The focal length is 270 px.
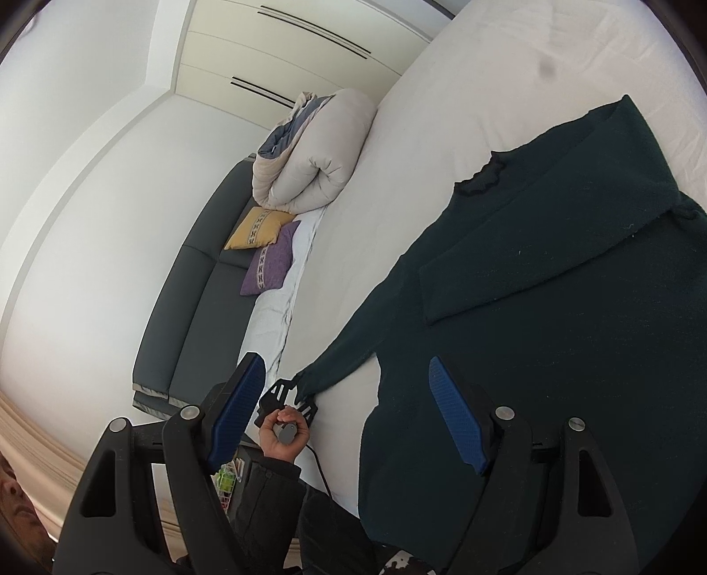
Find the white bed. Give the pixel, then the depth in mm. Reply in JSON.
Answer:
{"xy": [487, 88], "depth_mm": 571}

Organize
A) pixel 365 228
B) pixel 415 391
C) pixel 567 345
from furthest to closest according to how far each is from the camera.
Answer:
pixel 365 228 > pixel 415 391 > pixel 567 345

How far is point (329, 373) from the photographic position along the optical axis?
0.759 metres

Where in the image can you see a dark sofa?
[198,310]

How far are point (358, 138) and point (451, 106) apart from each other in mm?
767

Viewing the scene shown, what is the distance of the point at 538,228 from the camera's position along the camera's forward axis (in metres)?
0.336

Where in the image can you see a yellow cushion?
(258, 227)

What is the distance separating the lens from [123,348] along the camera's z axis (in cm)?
185.7

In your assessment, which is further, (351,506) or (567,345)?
(351,506)

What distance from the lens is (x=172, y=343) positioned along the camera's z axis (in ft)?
6.249

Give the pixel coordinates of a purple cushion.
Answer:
[271, 265]

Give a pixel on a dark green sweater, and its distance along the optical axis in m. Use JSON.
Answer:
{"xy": [552, 283], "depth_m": 0.290}

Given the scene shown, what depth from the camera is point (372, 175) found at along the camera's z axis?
1141 mm

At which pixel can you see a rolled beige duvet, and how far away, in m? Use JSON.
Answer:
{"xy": [318, 150], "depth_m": 1.288}

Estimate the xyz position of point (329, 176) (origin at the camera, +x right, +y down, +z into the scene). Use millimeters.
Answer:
(-127, -579, 1352)

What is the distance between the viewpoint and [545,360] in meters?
0.261

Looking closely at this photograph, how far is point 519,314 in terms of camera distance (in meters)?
0.323

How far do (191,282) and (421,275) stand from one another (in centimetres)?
209.9

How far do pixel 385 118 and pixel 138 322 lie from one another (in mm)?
2600

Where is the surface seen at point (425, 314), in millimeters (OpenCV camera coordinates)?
(136, 50, 504)

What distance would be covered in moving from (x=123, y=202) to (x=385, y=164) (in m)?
2.609

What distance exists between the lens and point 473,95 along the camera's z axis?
62.7cm

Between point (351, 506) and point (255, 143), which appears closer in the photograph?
point (351, 506)
